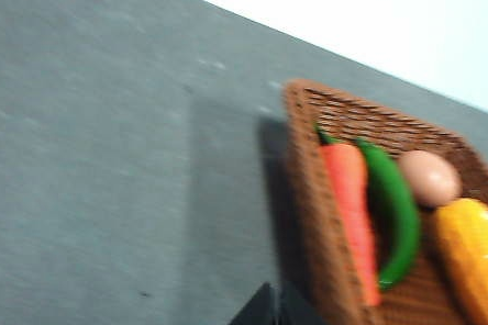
Suppose the picture is rotated 360 degrees. Which side of the gripper would the green pepper at 396,210 then be on, left or right? Answer: right
If the image centre were the origin and the x-axis pointed left, would the green pepper at 396,210's x value be negative or positive? Answer: negative
